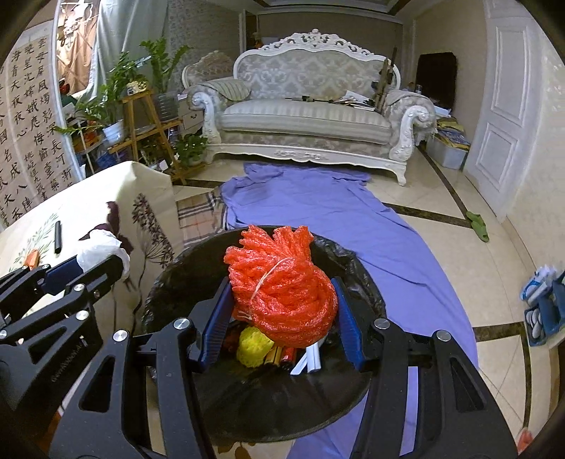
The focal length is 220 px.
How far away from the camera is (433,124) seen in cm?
115.7

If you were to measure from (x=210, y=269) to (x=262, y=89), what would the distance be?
6.744ft

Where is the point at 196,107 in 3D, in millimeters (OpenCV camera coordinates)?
(-705, -978, 1467)

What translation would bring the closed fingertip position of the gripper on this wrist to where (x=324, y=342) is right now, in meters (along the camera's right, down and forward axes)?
(0.061, 0.136, 0.162)

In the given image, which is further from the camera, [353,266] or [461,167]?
[461,167]

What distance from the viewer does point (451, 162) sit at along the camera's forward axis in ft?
5.887

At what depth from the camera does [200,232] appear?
110.9 centimetres

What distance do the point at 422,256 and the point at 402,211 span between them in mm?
385

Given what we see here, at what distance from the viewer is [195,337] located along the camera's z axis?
0.072 meters

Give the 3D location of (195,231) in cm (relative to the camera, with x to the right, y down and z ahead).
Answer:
(-47.6, 2.1, 111.0)

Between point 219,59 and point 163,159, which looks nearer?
point 163,159

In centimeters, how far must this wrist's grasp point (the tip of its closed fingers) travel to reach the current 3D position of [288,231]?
3.4

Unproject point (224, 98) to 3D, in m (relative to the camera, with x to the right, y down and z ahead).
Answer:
(-0.469, -1.032, 1.470)

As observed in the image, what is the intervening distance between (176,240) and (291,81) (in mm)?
1882

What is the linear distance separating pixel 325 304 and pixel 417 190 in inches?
67.33

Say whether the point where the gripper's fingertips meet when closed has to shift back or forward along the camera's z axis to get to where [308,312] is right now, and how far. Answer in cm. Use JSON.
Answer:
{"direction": "back", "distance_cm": 3.9}

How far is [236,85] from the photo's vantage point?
5.412 feet

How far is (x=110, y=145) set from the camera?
3.264ft

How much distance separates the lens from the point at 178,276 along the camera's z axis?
0.258 metres

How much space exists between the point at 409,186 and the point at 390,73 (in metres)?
1.042

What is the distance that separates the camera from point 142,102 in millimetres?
1023

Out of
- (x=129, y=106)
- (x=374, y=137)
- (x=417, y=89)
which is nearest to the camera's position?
(x=129, y=106)

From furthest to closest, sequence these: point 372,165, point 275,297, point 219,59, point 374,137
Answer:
1. point 219,59
2. point 372,165
3. point 374,137
4. point 275,297

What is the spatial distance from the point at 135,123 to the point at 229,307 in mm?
1517

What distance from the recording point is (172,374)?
0.048 meters

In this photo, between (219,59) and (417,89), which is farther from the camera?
(219,59)

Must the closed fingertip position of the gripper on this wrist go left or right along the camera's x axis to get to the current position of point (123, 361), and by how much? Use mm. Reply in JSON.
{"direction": "left", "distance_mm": 54}
